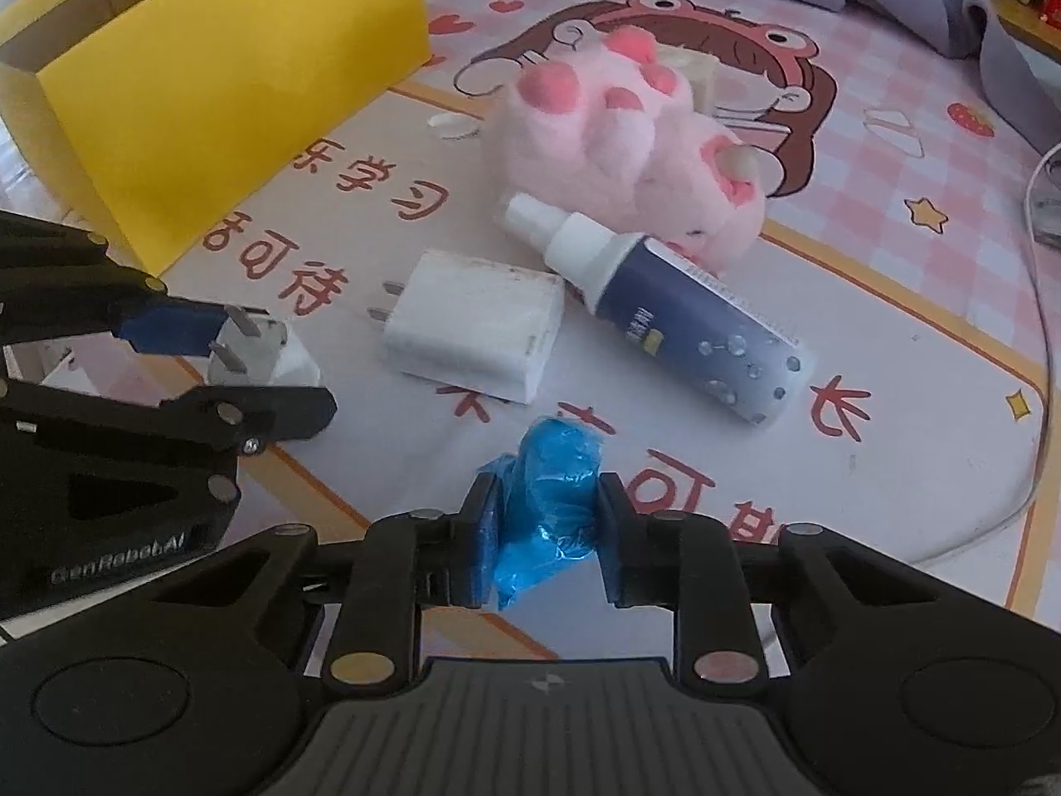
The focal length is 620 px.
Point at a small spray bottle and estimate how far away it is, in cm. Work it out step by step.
Location: (668, 307)
Endpoints: (516, 194), (791, 398)
Span in the image = √((791 - 516)² + (398 - 194)²) = 342 px
Physical span ≈ 11.4 cm
Depth = focal length · physical span / span in the image = 620 · 11.4 / 342 = 20.7 cm
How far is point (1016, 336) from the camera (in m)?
0.221
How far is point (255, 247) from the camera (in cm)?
26.0
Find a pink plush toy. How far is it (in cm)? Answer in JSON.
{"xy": [598, 131], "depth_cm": 19.7}
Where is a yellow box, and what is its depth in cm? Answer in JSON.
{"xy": [156, 82], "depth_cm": 20.4}
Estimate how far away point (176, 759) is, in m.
0.035
